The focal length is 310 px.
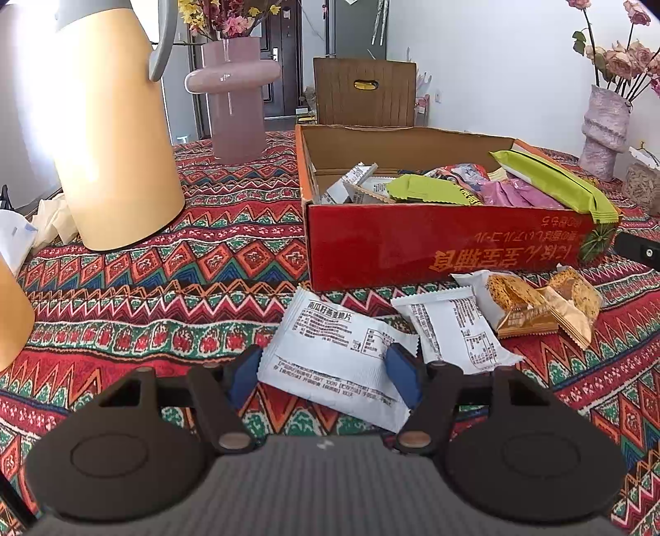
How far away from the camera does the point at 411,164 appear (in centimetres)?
38.9

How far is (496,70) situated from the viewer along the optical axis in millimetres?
1007

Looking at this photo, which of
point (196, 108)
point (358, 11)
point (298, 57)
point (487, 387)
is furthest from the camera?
point (298, 57)

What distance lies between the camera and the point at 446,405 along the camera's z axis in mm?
73

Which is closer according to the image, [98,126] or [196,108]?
[98,126]

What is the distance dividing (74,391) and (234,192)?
281mm

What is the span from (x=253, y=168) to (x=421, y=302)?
0.328 m

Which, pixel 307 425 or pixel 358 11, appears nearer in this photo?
pixel 307 425

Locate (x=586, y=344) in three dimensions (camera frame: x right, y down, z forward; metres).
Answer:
(0.182, 0.048, 0.154)

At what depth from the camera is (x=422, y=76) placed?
1.778 metres

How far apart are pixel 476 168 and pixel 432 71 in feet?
6.047

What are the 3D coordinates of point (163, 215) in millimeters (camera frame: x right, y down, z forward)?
(-171, -64, 289)

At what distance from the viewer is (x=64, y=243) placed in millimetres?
280

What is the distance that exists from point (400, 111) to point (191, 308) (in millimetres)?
1134

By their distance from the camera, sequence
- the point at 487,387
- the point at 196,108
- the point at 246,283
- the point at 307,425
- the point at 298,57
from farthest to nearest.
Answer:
the point at 298,57 > the point at 196,108 > the point at 246,283 > the point at 307,425 > the point at 487,387

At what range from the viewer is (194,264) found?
0.807 ft

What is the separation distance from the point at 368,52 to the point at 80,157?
3022mm

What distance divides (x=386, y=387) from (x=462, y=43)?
1820 millimetres

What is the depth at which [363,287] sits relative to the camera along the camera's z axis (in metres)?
0.221

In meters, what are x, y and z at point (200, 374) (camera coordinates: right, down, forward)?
(-0.040, 0.031, 0.088)

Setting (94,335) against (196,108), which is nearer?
(94,335)

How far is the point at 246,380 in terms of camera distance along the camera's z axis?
111mm

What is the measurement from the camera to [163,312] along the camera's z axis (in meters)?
0.197
